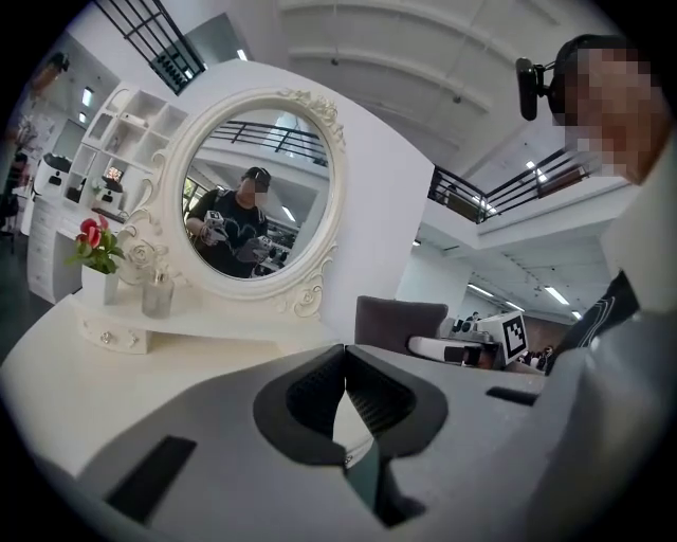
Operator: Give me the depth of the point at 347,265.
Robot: 0.810 meters.
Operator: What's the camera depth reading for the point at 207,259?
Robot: 0.356 meters.
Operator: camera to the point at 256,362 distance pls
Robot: 0.380 meters.
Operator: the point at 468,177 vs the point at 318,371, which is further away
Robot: The point at 468,177.
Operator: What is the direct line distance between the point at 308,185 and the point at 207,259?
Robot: 0.409 meters.
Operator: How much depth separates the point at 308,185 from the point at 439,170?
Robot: 2.227 meters.
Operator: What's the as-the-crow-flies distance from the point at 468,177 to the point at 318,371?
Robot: 5.525 meters.
